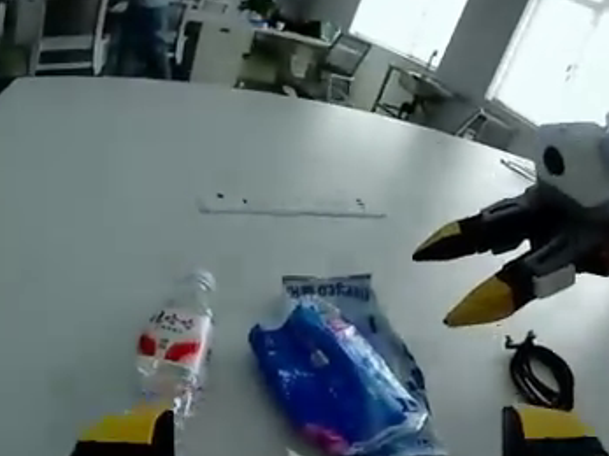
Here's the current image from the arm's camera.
Prompt: i need the depth for the point at x=557, y=88
[a] 3.50m
[b] 2.06m
Response: b

Prompt: i need the depth for the point at x=308, y=393
[a] 0.26m
[b] 0.05m
[c] 0.12m
Response: a

Prompt: i need the depth for the point at x=158, y=4
[a] 2.08m
[b] 0.53m
[c] 1.05m
Response: a

